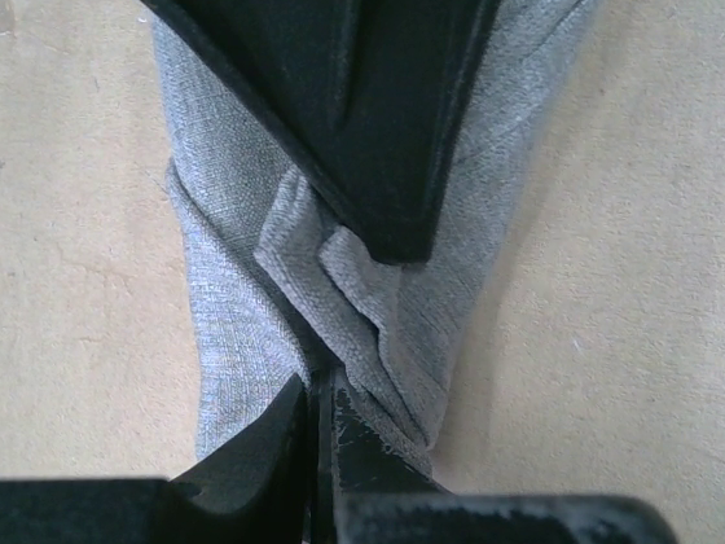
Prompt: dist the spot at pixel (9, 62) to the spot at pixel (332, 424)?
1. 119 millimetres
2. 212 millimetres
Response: 2.

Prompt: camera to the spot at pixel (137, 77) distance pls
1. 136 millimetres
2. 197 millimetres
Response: 2.

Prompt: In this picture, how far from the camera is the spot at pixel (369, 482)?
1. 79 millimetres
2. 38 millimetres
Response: 1.

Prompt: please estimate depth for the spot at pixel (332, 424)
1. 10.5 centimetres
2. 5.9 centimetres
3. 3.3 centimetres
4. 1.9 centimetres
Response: 1.

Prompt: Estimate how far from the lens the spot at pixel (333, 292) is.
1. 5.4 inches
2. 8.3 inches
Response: 1.

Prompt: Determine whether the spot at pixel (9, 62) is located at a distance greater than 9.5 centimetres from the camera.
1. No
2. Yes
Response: 2.

